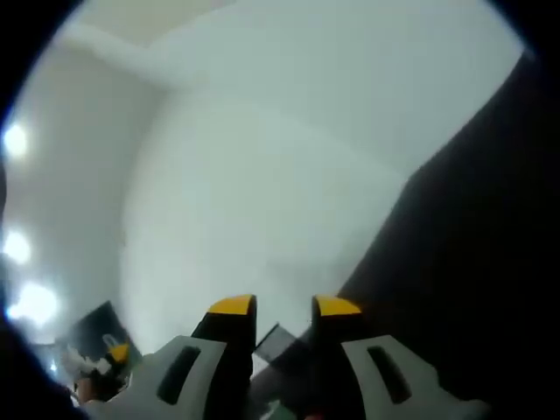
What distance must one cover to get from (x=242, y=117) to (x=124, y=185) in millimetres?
1122

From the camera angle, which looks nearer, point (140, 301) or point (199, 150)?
point (199, 150)

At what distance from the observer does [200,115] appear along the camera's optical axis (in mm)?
817

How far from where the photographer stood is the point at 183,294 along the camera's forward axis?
2.724ft

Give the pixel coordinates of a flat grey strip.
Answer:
[278,342]

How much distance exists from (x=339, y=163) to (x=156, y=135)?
1170mm

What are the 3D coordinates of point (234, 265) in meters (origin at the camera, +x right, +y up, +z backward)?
(-0.193, -0.225, -0.721)

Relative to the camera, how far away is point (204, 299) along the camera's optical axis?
2.554 feet

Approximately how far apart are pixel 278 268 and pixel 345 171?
40.9 centimetres

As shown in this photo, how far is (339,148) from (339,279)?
1.457 feet

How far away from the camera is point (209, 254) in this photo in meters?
0.77

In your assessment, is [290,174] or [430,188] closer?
[430,188]

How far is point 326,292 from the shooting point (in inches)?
23.30

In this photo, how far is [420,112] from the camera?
7.78 inches

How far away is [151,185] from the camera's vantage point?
0.95m

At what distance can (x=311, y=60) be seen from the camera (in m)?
0.24

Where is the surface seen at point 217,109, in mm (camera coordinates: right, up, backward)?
(-311, 496, -773)
